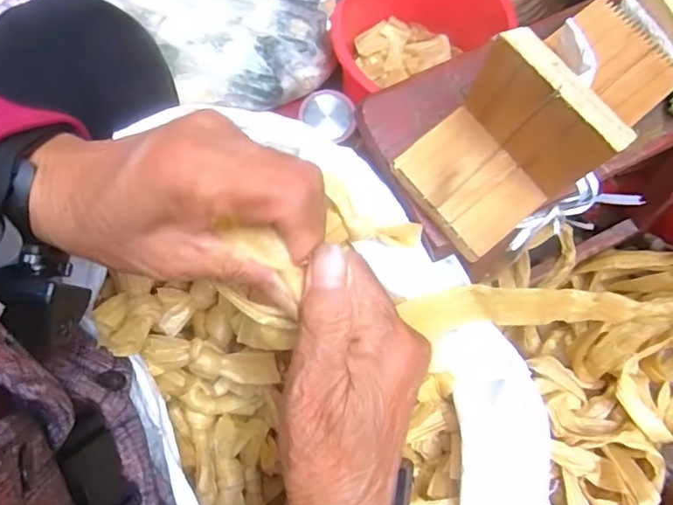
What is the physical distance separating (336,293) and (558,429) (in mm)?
506

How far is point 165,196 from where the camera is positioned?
19.0 cm

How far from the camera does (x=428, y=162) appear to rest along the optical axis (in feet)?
1.115

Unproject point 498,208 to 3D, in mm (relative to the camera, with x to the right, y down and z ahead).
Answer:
(101, -28, 335)

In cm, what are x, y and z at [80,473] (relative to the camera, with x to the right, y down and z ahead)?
(-11.9, 10.2, 24.6)

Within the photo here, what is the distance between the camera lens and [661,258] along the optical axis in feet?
1.956

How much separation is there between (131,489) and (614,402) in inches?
22.49

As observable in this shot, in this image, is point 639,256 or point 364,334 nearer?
point 364,334

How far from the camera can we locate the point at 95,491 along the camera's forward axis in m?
0.252

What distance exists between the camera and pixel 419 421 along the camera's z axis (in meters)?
0.357

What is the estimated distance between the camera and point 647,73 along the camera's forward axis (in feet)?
1.169

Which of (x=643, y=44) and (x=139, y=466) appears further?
(x=643, y=44)

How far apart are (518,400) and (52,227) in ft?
0.958

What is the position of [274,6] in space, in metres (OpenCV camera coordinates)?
(-0.078, -0.305, 0.659)

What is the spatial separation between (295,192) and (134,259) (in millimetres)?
74

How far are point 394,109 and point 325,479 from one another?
0.798 ft

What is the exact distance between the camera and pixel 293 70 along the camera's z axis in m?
0.683

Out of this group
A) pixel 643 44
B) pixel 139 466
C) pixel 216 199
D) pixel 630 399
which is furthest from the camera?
pixel 630 399

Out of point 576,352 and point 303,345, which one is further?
point 576,352

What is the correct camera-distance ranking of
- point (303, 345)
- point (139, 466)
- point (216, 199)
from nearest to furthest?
1. point (216, 199)
2. point (303, 345)
3. point (139, 466)

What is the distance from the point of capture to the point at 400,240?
34.3 cm

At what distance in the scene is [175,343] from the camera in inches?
12.08

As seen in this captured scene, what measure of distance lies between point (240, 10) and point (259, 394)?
501 mm
